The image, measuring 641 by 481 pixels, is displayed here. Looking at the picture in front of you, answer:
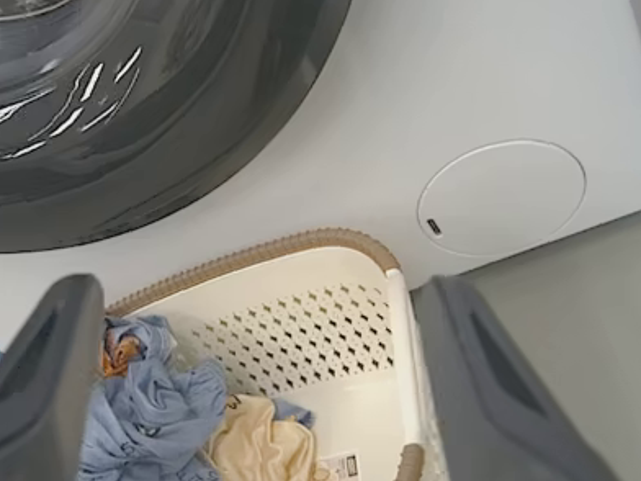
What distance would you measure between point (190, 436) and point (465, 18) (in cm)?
29.1

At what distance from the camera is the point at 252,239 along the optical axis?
1.760ft

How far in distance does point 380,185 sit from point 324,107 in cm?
7.4

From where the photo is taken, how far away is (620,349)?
1.681ft

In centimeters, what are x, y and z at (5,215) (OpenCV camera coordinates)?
(-18.5, -1.5, 45.8)

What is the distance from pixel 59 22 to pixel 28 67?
0.033 m

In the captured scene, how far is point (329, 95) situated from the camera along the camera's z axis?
45.0 cm

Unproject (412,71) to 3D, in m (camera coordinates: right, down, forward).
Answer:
(0.050, -0.093, 0.441)

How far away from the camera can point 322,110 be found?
459 mm

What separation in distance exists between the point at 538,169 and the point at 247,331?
0.728 feet

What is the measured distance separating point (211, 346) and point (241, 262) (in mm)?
80

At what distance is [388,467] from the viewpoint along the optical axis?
53.7 cm

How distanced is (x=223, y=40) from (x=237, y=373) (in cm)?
29.2

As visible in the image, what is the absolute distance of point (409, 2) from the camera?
408 mm

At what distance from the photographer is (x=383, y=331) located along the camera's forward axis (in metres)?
0.550

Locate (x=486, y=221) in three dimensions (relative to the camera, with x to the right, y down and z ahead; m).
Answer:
(0.106, -0.014, 0.538)

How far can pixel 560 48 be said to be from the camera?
1.430ft

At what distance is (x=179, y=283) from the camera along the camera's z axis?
0.549 meters
